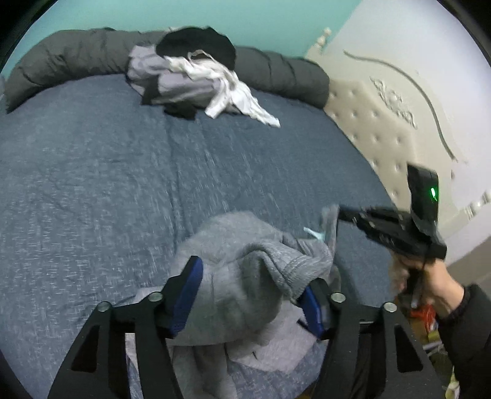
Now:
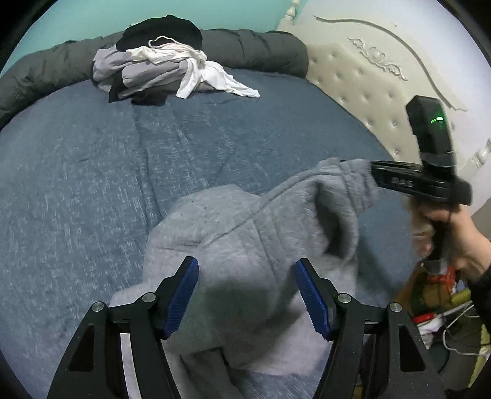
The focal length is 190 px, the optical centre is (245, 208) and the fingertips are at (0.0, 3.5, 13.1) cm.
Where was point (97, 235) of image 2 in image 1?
[128, 236]
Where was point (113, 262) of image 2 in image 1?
[140, 261]
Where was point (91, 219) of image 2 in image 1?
[122, 220]
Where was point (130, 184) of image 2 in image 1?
[161, 195]
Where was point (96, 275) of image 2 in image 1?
[123, 271]
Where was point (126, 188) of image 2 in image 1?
[157, 199]
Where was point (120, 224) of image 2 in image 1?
[150, 229]
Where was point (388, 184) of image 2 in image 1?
[375, 238]
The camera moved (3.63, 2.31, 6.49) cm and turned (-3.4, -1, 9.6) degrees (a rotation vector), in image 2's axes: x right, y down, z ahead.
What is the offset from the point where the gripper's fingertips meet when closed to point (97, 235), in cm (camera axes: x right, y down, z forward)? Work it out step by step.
Same point in image 1: (128, 236)
Lens distortion: too large to triangulate
Depth ≈ 22.1 cm
Right of the camera ≈ -22.5 cm
Down from the camera ≈ 4.2 cm
Offset = (right, down, depth) - fingertips = (-22.5, 4.2, 22.1) - (0.0, 3.5, 13.1) = (-22.5, 0.7, 9.0) cm
Is that point where the fingertips would close? no
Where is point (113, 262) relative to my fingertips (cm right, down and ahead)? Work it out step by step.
Same point in image 1: (140, 261)
Lens distortion: too large to triangulate
Depth ≈ 21.7 cm
Right of the camera ≈ -19.2 cm
Down from the camera ≈ 7.8 cm
Offset = (right, down, depth) - fingertips = (-19.2, 7.8, 21.7) - (0.0, 3.5, 13.1) = (-19.2, 4.3, 8.6) cm
Is that point where the fingertips would close? no
